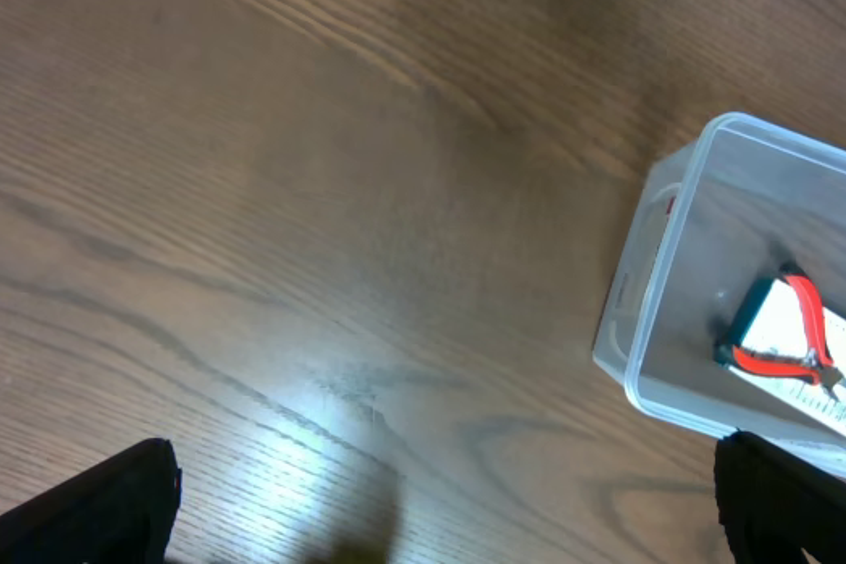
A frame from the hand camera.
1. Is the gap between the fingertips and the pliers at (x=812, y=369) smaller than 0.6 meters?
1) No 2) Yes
2
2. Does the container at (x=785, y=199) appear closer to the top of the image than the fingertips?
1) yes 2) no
1
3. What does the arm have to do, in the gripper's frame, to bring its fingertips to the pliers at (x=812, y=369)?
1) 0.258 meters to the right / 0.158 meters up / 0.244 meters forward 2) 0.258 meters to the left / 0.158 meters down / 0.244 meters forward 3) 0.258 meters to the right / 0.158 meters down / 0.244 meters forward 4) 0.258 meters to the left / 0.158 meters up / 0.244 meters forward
3
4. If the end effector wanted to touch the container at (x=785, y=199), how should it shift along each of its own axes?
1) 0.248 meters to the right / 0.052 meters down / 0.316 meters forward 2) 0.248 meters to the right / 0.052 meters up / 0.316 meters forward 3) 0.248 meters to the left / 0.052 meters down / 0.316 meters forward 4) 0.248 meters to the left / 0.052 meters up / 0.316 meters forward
1
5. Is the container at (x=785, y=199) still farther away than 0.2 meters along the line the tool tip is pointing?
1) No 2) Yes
2
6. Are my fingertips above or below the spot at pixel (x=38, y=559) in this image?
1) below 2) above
2
